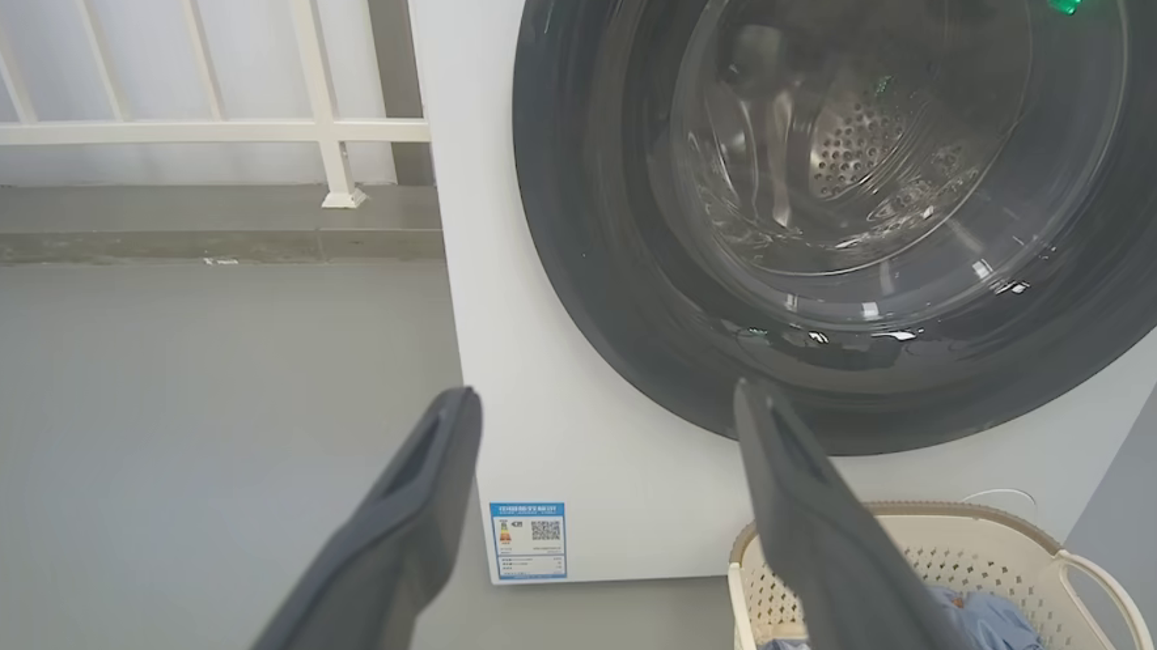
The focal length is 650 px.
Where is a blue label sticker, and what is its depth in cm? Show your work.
Pixel: (530, 526)
Opposite edges: (494, 541), (566, 539)
Size in pixels = sqrt((566 - 494)^2 + (541 - 539)^2) = 72 px
True size ≈ 6.2 cm
Depth = focal length * true size / size in pixels = 650 * 6.2 / 72 = 56.0 cm
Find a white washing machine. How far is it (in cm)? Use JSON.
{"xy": [863, 75], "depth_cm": 42.5}
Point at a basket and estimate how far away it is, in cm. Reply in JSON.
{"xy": [973, 546], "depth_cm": 55.6}
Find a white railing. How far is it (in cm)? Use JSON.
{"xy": [327, 127], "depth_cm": 108.9}
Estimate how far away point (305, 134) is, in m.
1.10
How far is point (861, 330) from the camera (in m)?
0.48
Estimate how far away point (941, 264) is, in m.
0.49
